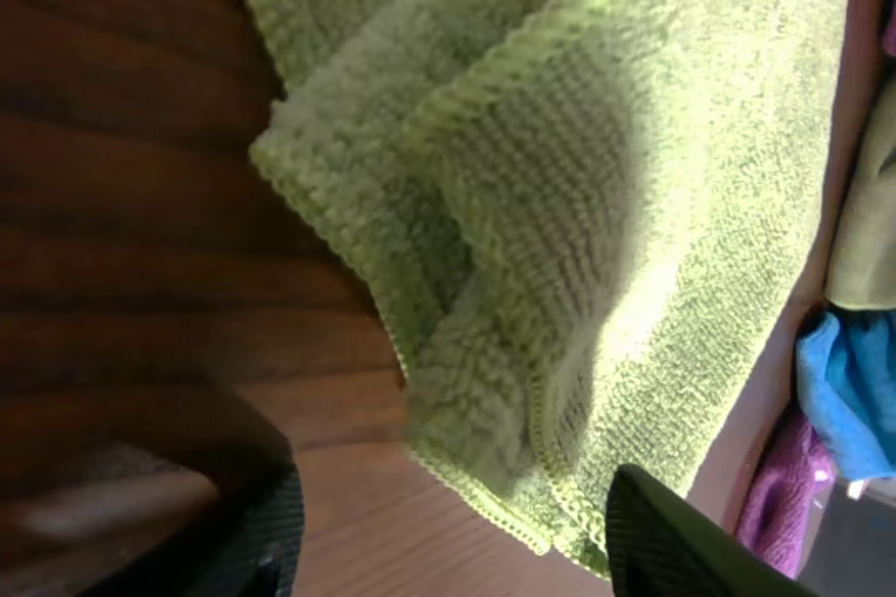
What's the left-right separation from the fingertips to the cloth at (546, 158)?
19 mm to the right
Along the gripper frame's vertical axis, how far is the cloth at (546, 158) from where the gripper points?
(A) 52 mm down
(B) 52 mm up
B
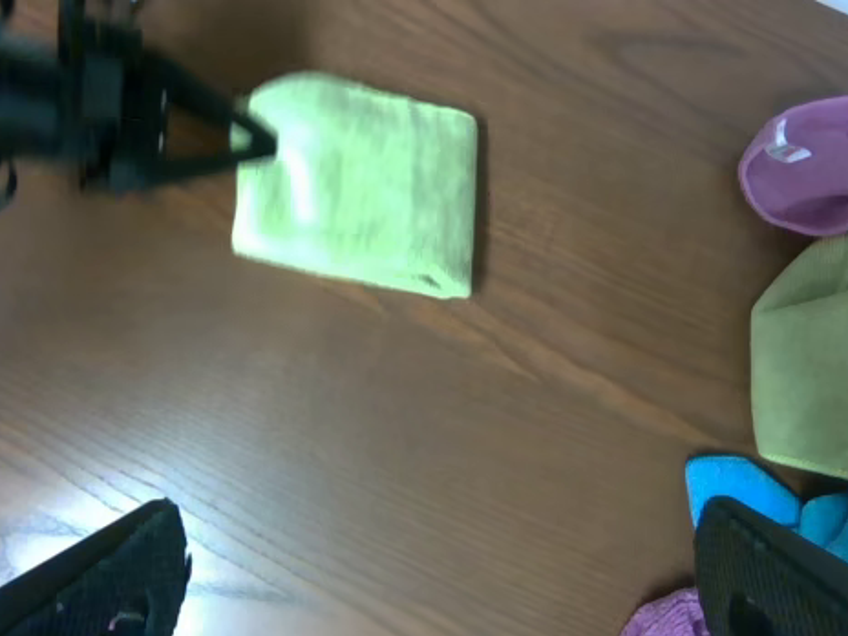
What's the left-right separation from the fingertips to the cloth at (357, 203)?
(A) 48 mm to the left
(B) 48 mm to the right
A
